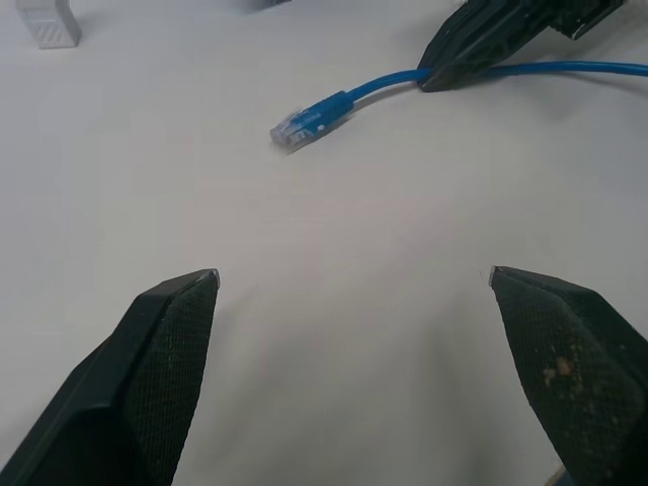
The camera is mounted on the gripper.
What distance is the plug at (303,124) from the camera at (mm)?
176
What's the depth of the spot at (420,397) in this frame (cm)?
11.9
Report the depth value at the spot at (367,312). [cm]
13.4
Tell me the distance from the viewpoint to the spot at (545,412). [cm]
7.6
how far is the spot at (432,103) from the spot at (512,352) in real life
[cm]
14.6
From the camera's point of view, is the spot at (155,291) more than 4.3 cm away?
Yes.
